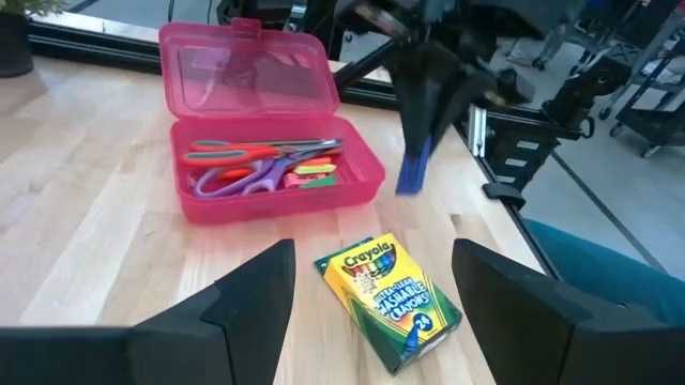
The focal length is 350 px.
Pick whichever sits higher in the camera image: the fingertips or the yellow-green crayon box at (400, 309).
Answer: the fingertips
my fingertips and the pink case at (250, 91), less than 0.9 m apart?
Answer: yes
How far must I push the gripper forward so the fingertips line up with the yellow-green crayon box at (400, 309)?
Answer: 0.13 m
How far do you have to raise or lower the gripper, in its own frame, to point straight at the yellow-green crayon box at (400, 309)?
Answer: 0.13 m down
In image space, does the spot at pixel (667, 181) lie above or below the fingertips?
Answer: above
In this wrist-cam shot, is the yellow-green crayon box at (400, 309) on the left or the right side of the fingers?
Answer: right
